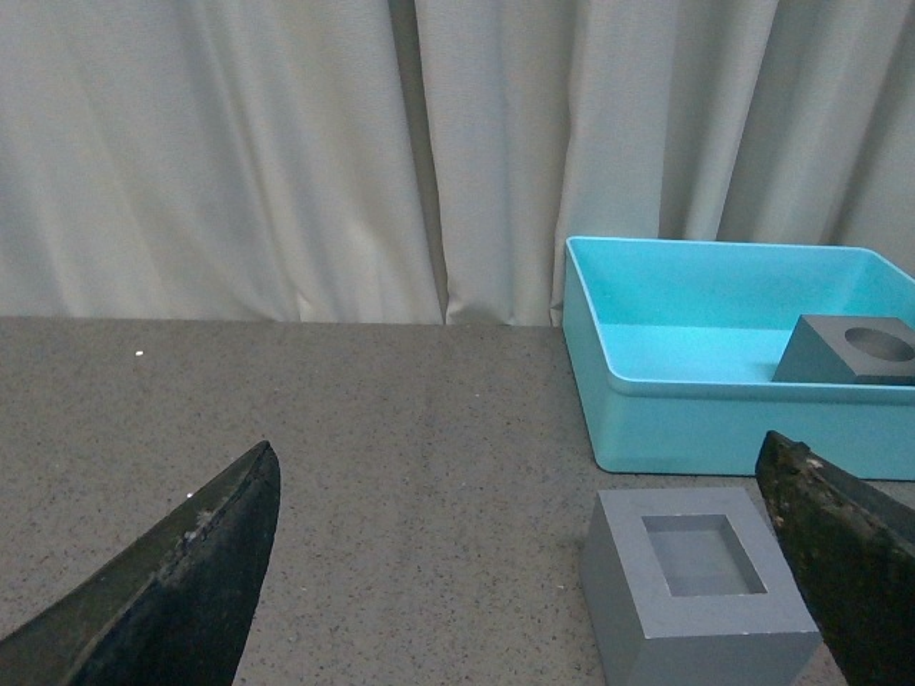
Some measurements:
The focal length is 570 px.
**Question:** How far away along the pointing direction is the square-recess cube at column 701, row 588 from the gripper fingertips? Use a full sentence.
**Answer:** The approach-axis offset between the TCP and the square-recess cube at column 701, row 588 is 122 millimeters.

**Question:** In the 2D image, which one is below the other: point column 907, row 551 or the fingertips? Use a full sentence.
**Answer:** In the 2D image, point column 907, row 551 is below the fingertips.

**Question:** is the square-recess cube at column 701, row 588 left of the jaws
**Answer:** No.

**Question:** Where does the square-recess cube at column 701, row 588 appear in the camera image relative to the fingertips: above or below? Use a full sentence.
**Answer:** In the camera image, the square-recess cube at column 701, row 588 is below the fingertips.

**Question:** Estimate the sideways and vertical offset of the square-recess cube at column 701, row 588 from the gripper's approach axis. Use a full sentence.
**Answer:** To center the square-recess cube at column 701, row 588 on the tool axis, the gripper moves 122 millimeters to the right and 197 millimeters down.

